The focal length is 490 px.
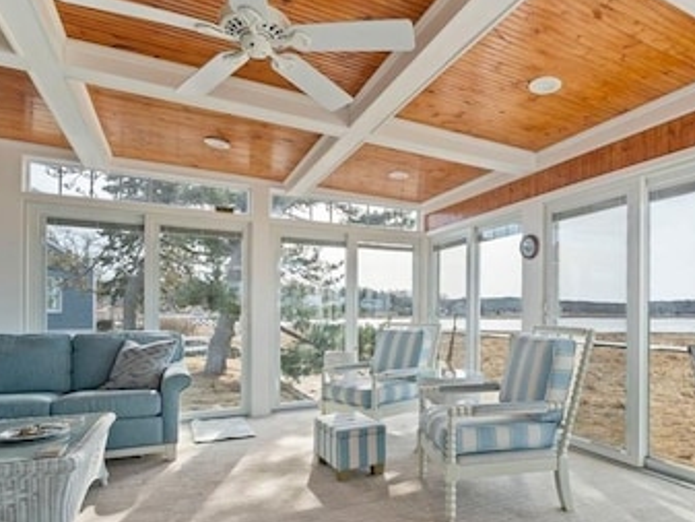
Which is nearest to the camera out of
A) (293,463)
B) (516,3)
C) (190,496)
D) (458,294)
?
(516,3)

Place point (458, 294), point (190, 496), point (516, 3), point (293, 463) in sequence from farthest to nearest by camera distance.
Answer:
point (458, 294) → point (293, 463) → point (190, 496) → point (516, 3)

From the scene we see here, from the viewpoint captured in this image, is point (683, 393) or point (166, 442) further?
point (166, 442)

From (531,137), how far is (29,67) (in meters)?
3.35

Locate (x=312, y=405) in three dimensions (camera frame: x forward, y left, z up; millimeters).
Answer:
(5736, 356, -1737)

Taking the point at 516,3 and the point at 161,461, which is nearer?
the point at 516,3

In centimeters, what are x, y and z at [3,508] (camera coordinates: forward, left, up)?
(221, 141, -106)

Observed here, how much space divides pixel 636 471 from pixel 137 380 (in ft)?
12.2

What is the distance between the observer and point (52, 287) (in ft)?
16.6

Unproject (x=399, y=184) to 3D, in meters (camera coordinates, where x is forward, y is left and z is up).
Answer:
(5.59, -0.64, 0.82)

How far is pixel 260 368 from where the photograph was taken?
5.52m

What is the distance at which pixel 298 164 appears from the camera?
5.06 metres

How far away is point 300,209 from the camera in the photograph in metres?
5.96

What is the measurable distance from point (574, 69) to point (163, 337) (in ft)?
12.4

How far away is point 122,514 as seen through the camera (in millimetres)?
2723

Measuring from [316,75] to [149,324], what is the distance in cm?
350

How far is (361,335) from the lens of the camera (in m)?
6.10

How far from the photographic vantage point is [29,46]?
9.40ft

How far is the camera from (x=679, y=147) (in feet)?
9.81

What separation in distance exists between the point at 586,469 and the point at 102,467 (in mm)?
3172

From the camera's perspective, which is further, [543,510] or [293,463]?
[293,463]

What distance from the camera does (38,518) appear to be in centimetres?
221

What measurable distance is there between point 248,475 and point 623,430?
2.74m
